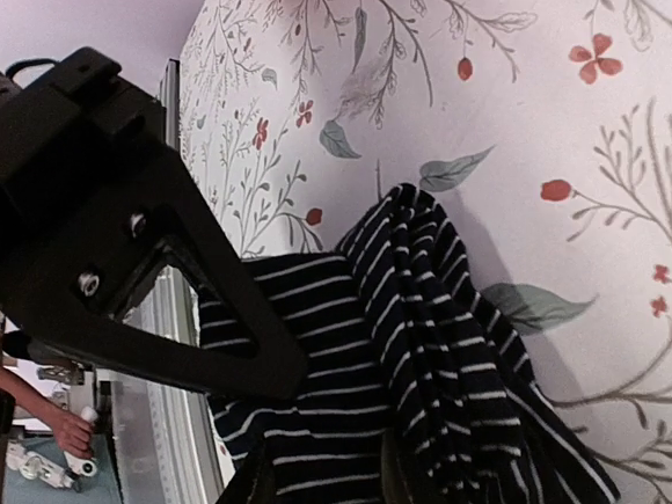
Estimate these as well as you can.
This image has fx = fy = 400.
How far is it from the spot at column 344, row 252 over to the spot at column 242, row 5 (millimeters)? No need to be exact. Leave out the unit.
279
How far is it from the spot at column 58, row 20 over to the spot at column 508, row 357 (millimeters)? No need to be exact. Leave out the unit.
670
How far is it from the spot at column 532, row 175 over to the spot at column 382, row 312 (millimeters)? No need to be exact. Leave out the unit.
54
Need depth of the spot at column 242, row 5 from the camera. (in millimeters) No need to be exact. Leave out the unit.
288
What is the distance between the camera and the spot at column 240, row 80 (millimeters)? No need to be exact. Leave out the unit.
259
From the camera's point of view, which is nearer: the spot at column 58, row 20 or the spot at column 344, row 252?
spot at column 344, row 252
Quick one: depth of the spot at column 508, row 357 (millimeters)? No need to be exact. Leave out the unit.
87
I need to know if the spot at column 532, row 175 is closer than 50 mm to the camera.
No
